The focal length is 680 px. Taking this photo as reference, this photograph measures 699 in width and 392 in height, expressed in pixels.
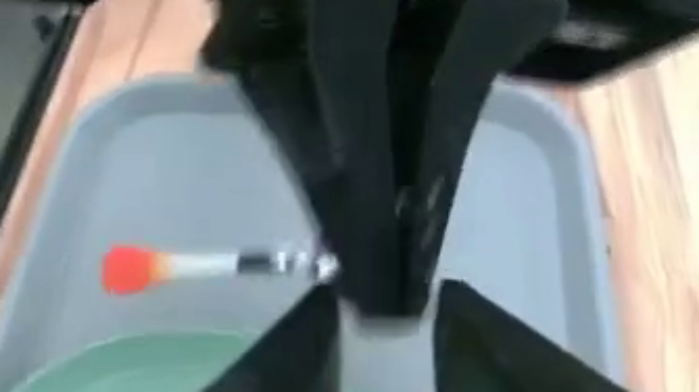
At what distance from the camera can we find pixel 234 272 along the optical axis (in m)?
0.420

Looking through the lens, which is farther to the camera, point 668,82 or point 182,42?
point 182,42

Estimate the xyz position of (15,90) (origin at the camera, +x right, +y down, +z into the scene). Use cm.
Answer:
(-88.9, -28.1, 172.8)

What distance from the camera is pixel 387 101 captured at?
149 millimetres

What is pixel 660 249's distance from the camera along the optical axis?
423 millimetres

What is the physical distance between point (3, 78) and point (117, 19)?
1409mm

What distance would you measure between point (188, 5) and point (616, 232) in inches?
15.38

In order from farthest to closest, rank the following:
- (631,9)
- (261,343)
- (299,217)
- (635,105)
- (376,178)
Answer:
(635,105), (299,217), (631,9), (376,178), (261,343)

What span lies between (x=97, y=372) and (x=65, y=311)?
67mm

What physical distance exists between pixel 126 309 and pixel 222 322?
0.211 ft

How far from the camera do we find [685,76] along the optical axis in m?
0.497

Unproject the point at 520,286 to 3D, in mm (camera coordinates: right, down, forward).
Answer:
(104, 55, 413)

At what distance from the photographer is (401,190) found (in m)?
0.152

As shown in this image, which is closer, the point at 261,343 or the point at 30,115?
the point at 261,343

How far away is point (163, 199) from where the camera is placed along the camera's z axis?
0.465 metres

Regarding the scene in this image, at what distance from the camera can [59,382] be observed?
36.3 centimetres

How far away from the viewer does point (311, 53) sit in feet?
0.466

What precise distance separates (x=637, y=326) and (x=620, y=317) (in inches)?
0.39

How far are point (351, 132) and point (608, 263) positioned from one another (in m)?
0.302

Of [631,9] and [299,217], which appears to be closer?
[631,9]

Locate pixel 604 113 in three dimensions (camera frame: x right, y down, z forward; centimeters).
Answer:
(18.1, -5.9, 48.3)

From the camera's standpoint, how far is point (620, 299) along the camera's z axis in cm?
40.6

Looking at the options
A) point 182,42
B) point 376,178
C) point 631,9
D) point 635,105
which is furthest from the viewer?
point 182,42
